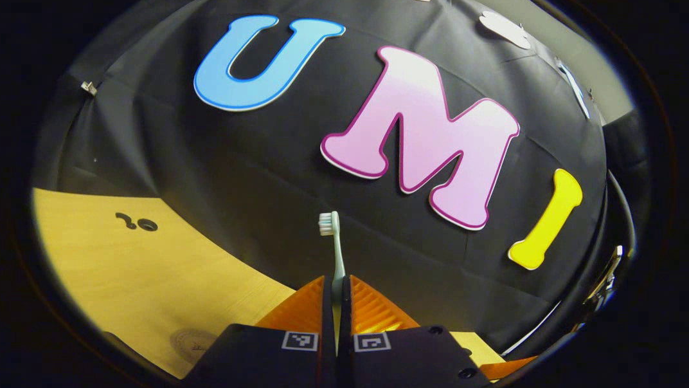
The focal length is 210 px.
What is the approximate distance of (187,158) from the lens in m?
0.368

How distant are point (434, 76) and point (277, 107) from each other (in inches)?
12.25

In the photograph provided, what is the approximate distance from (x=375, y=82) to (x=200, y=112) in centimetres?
37.0

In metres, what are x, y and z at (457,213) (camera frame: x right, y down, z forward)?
(0.207, 0.042, 0.336)

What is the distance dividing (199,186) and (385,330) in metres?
0.473

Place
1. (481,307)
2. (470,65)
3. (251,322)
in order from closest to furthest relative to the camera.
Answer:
(251,322) < (470,65) < (481,307)

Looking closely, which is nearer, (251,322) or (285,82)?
(251,322)

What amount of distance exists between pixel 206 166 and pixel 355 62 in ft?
1.269

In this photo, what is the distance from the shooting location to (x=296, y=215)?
0.365 m

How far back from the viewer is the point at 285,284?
42.6 centimetres

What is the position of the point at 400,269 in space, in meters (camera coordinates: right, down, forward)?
(0.109, 0.166, 0.365)

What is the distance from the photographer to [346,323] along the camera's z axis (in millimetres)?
79

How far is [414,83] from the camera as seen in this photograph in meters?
0.315

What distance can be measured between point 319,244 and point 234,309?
0.723 feet

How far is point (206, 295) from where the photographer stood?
10.47 inches

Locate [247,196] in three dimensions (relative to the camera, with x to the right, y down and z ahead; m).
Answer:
(-0.188, 0.007, 0.369)

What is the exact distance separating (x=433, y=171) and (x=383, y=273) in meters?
0.235

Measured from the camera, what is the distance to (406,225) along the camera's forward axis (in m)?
0.347

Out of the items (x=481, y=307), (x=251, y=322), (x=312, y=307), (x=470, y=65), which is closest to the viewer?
(x=312, y=307)

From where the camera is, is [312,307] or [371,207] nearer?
[312,307]

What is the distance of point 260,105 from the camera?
32.1cm

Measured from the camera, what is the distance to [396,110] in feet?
1.049

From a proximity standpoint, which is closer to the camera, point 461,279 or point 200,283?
point 200,283
